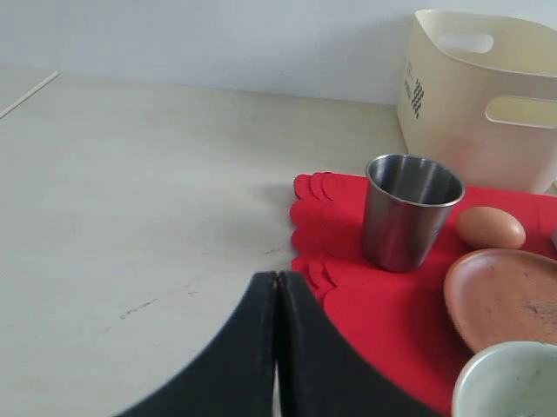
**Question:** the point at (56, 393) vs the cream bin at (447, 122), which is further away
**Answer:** cream bin at (447, 122)

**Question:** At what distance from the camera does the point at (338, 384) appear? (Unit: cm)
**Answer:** 6.7

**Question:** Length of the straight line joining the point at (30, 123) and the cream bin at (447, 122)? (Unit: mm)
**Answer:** 497

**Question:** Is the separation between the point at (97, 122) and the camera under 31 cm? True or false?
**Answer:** false

